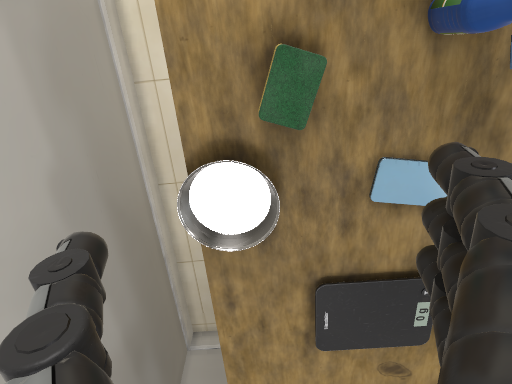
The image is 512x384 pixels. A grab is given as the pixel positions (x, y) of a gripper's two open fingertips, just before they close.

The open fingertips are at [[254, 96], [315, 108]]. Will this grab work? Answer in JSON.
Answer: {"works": true}

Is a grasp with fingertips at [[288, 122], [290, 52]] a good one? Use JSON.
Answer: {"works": false, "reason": "too_narrow"}

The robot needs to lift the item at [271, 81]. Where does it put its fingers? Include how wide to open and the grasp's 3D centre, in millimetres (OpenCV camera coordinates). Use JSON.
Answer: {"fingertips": [[258, 78], [320, 96]], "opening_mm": 87, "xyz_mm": [45, -139, 426]}

